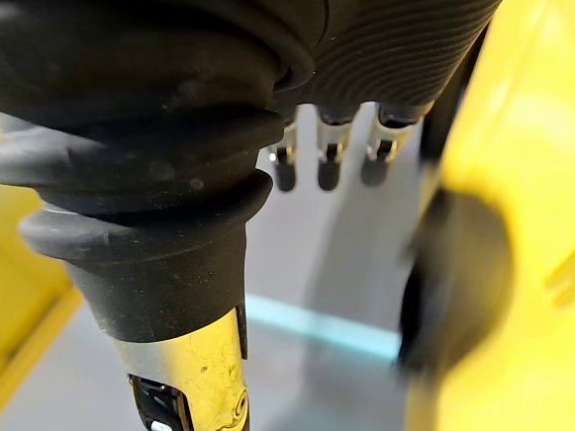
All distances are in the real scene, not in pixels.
Give me the direct distance from point 160,424 to point 185,277. 6.0 cm
closest to cam between point 498,171 and point 229,285? point 229,285
Point 185,277 — depth? 7.2 cm
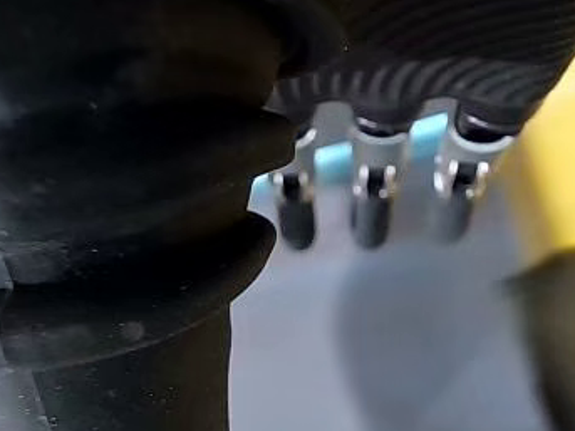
Give me the direct distance from point 470,47 to point 151,376. 8.0 cm
closest to cam between point 141,386 and point 470,47? point 141,386
Point 486,94 — depth? 11.2 cm
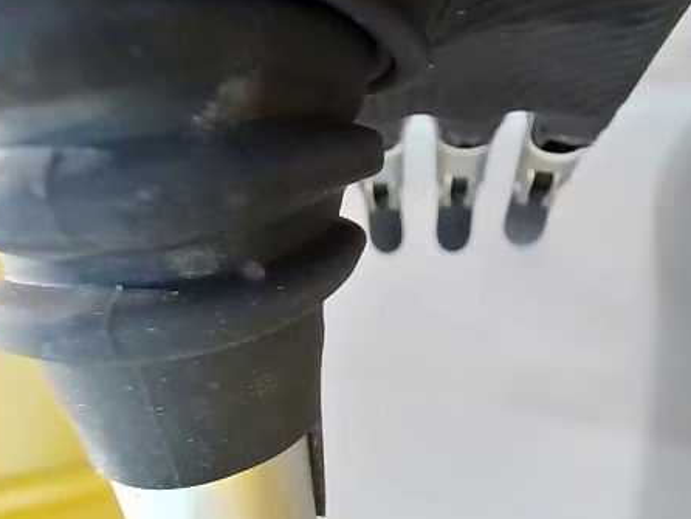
Give me the direct distance from point 183,158 to point 285,403. 4.3 cm
closest to cam between point 507,394 and point 183,158? point 183,158
Point 78,130 — depth? 4.8 cm
